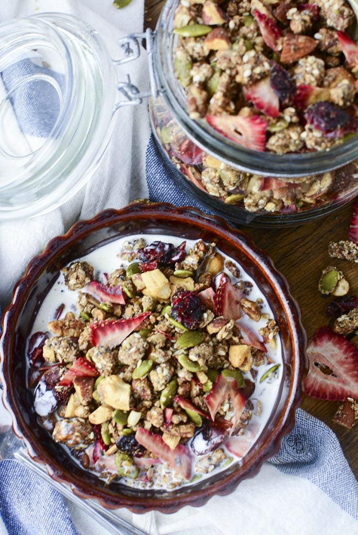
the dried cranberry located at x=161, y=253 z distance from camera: 44.9 centimeters
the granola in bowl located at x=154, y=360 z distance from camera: 42.9 centimeters
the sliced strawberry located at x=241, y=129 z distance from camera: 36.8 centimeters
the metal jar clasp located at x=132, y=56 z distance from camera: 40.7 centimeters
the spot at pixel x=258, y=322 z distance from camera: 44.9 centimeters
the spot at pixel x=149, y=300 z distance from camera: 43.8 centimeters
